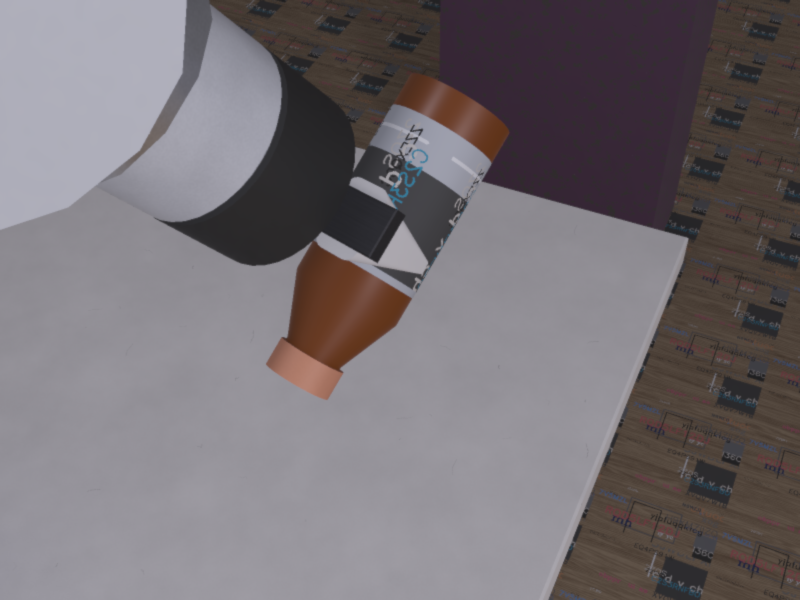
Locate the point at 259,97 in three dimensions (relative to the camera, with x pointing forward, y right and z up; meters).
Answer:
(0.348, -0.045, 0.064)

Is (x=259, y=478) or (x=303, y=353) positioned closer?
(x=303, y=353)

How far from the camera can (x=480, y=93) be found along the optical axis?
6.284ft

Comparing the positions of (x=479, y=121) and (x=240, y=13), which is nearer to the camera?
(x=479, y=121)

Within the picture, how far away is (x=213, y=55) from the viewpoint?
1.087 feet

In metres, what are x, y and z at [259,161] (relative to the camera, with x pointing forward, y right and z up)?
(0.353, -0.045, 0.045)

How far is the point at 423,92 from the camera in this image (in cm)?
44.2

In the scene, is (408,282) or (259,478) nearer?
(408,282)

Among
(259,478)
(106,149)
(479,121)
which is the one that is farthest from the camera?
(259,478)

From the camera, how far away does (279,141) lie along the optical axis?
0.356 m

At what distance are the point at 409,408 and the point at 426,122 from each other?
1.150ft

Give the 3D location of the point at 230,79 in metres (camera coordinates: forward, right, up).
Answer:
(0.337, -0.052, 0.068)

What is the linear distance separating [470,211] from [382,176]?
467 millimetres

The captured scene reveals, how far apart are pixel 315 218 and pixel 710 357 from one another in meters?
1.647

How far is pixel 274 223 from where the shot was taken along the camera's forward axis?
14.69 inches

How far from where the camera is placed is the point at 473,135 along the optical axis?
44.0cm

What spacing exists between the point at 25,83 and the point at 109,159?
0.106 ft

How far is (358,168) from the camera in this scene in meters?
0.451

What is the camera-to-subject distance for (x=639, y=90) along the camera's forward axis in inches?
69.94

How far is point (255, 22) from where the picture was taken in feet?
8.904

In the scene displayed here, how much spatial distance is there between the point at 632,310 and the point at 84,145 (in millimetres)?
597

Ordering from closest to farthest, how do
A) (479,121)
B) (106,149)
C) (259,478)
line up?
(106,149) → (479,121) → (259,478)

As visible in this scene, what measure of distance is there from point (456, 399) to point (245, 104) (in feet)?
1.468
